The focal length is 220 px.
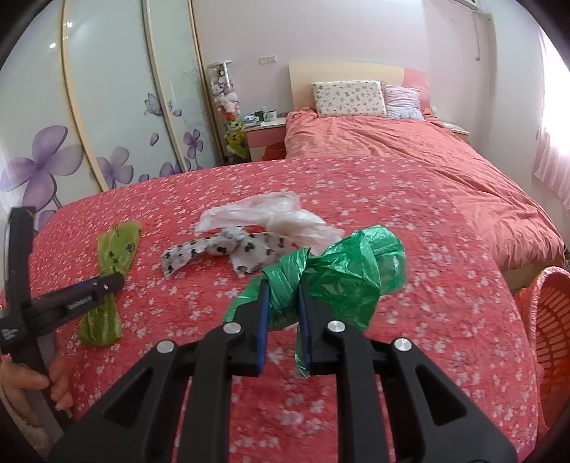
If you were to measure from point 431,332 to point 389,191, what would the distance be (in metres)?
0.22

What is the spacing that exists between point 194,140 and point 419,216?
78.80 inches

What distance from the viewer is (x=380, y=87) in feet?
5.28

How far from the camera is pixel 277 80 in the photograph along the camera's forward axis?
72.00 inches

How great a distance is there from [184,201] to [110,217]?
19.1 centimetres

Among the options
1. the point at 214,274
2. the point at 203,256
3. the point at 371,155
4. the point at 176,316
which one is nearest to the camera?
the point at 176,316

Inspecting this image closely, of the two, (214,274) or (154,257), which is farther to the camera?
(154,257)

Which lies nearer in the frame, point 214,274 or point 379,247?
point 379,247

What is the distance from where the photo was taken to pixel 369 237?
0.13 metres

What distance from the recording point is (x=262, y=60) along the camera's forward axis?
168.9cm

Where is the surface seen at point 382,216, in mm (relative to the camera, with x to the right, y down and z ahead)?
(122, -21, 251)

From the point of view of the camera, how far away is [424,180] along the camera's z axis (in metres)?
0.31

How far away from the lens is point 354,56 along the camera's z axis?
158.0 centimetres

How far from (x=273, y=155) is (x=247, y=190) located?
1656mm

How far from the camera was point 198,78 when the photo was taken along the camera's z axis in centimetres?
169.6

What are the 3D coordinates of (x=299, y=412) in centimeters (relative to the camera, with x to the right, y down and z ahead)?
(1.1, 11.9, 10.9)

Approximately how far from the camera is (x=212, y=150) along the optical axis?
214.9cm

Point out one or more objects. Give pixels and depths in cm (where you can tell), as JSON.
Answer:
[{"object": "nightstand", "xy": [265, 137], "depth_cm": 188.6}, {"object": "folded pink duvet", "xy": [428, 153], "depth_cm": 104.8}, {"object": "orange plastic basket", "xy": [552, 328]}, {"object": "dark green plastic bag", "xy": [349, 267], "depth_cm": 11.4}, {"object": "clear bag", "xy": [271, 214]}, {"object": "white paw-print bag", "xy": [228, 249], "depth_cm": 22.3}]
